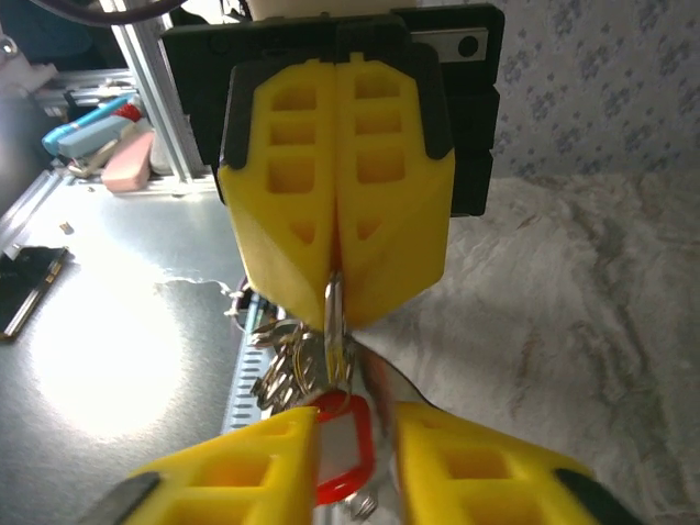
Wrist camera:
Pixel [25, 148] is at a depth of 86.8 centimeters.
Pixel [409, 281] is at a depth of 9.4 centimeters.
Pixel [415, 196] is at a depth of 8.6 centimeters.
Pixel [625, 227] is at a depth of 61.0 centimeters.
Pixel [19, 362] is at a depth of 51.5 centimeters.
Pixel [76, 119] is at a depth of 103.8 centimeters.
